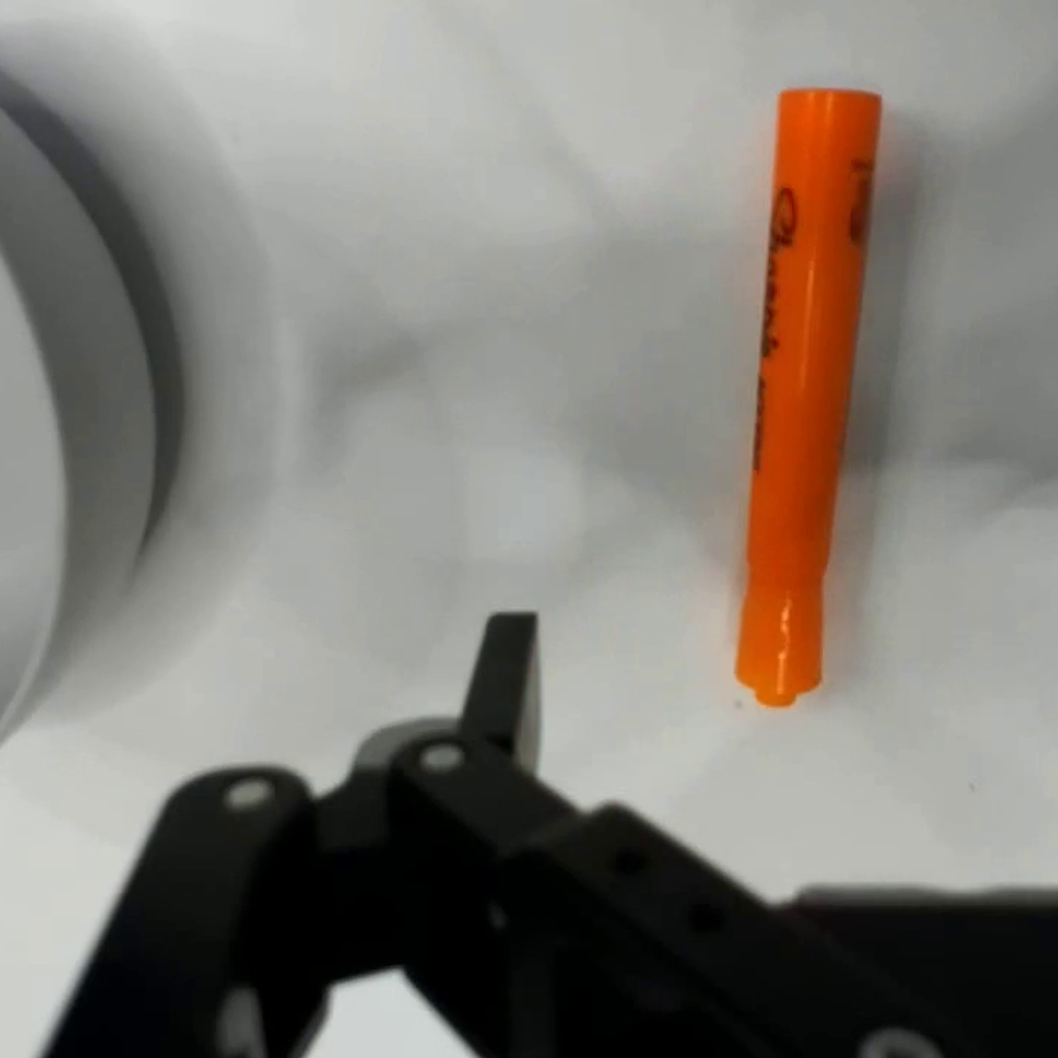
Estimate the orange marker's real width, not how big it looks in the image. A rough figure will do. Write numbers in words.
Two centimetres.
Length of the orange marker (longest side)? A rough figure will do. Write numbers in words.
Twelve centimetres.
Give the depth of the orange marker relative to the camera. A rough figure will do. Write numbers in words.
Twenty centimetres.
